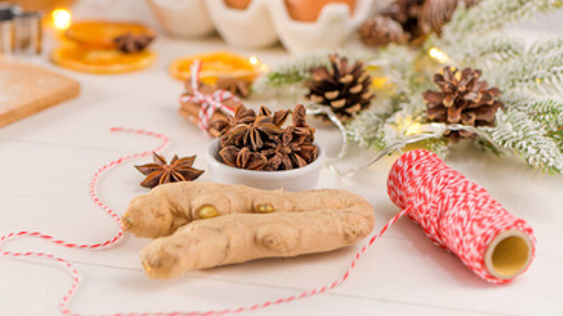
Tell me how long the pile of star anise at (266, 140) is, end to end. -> Estimated 46 mm.
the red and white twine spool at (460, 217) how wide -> 32 mm, roughly.
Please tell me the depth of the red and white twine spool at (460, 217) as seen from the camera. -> Somewhere near 580 mm.
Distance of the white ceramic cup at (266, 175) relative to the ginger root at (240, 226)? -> ~48 mm
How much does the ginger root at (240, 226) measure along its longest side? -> It measures roughly 113 mm.
